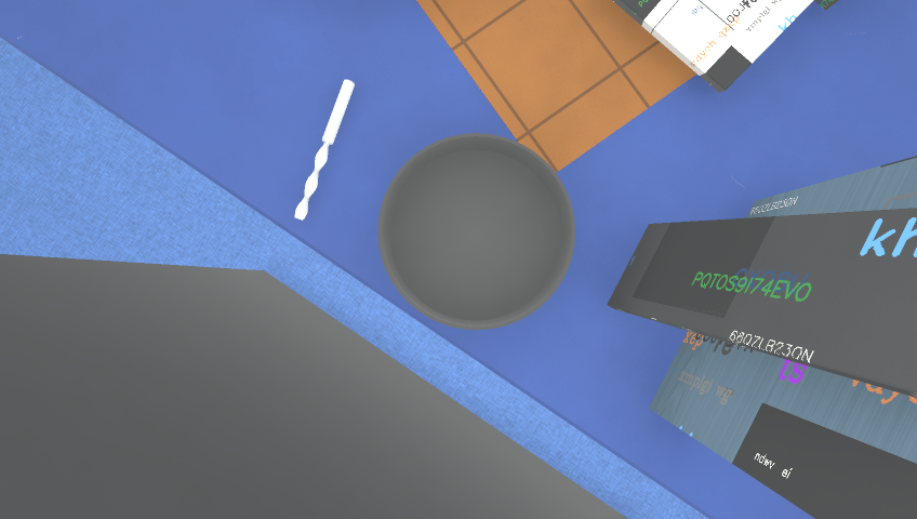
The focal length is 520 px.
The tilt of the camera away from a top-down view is 3 deg.
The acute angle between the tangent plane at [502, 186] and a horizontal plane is 0 deg.
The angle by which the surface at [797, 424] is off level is 90 deg.
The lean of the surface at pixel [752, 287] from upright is 10 deg.
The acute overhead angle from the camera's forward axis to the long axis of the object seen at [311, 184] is 21 deg.
